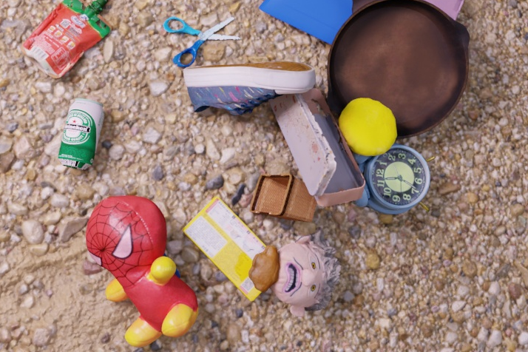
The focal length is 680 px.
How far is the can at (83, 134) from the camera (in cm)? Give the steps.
Edges: (90, 99), (74, 168)
Real size ≈ 10.6 cm
Size in the image = sqrt((90 - 74)^2 + (168 - 99)^2) = 71 px
Depth = focal length * real size / size in the image = 680 * 10.6 / 71 = 101.5 cm
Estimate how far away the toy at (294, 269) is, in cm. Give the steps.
Edges: (255, 288), (336, 258)
Real size ≈ 12.8 cm
Size in the image = sqrt((336 - 255)^2 + (288 - 258)^2) = 86 px
Depth = focal length * real size / size in the image = 680 * 12.8 / 86 = 101.2 cm
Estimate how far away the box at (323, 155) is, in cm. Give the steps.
Edges: (292, 94), (345, 203)
Real size ≈ 18.2 cm
Size in the image = sqrt((345 - 292)^2 + (203 - 94)^2) = 121 px
Depth = focal length * real size / size in the image = 680 * 18.2 / 121 = 102.3 cm
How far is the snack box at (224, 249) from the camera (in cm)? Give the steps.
Edges: (190, 220), (261, 293)
Real size ≈ 15.5 cm
Size in the image = sqrt((261 - 190)^2 + (293 - 220)^2) = 102 px
Depth = focal length * real size / size in the image = 680 * 15.5 / 102 = 103.3 cm
